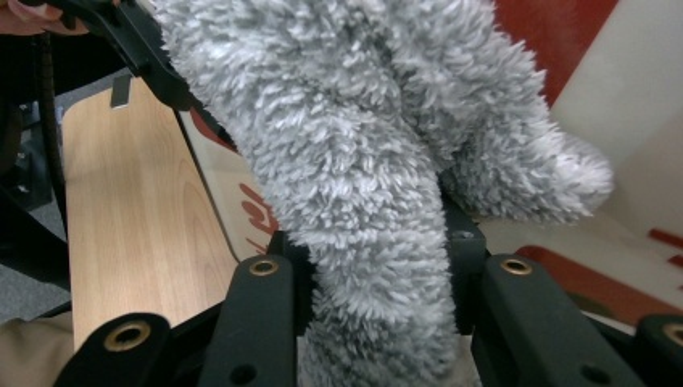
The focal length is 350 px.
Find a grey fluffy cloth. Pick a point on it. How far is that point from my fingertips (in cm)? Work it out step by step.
Where the fingertips would meet: at (368, 220), depth ~ 11.2 cm
Grey fluffy cloth: at (371, 97), depth ~ 6.9 cm
Ahead = object depth - fingertip depth = 6.9 - 11.2 = -4.3 cm
Right of the fingertips ~ -0.3 cm
Down from the fingertips ~ -2.7 cm
Straight-line distance = sqrt(ahead**2 + right**2 + down**2) = sqrt((-4.3)**2 + (-0.3)**2 + (-2.7)**2) = 5.1 cm
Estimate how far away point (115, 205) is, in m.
0.35
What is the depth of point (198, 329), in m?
0.07
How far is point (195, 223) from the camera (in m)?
0.33
